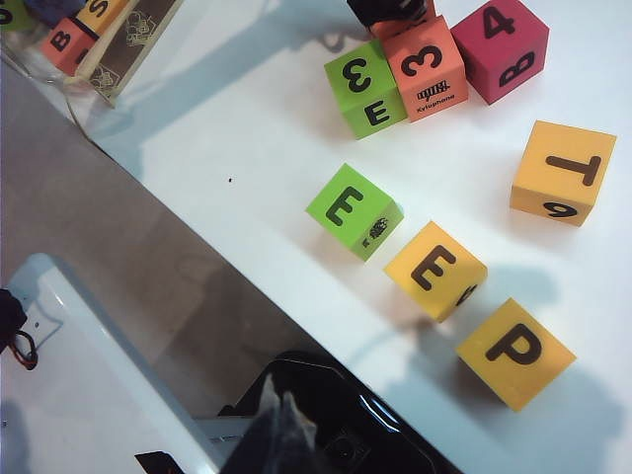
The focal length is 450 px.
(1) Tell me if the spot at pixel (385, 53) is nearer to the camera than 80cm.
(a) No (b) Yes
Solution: (b)
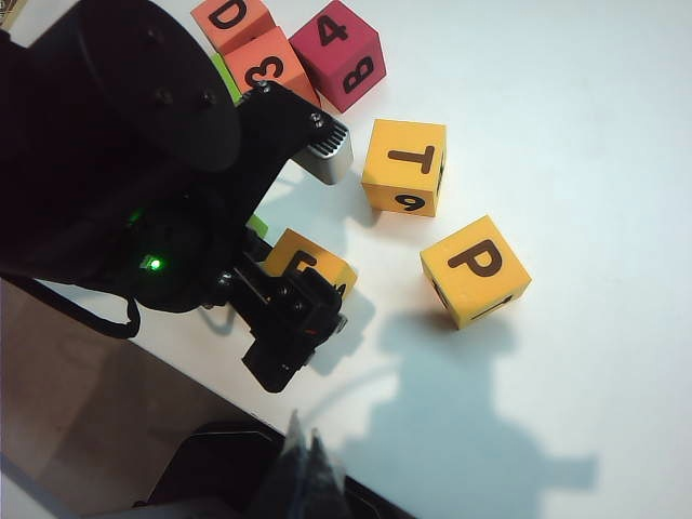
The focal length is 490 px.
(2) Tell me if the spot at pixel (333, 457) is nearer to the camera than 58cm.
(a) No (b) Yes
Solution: (b)
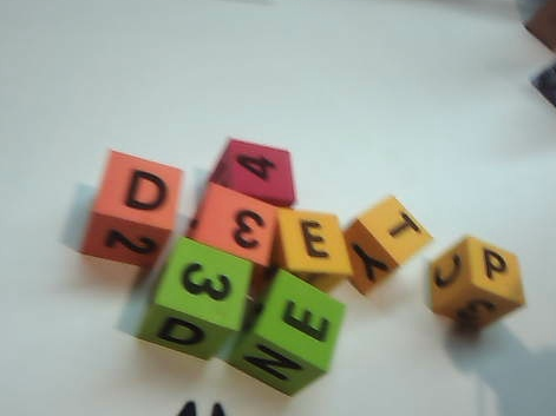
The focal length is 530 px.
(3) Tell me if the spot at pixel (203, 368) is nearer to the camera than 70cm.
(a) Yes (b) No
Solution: (a)
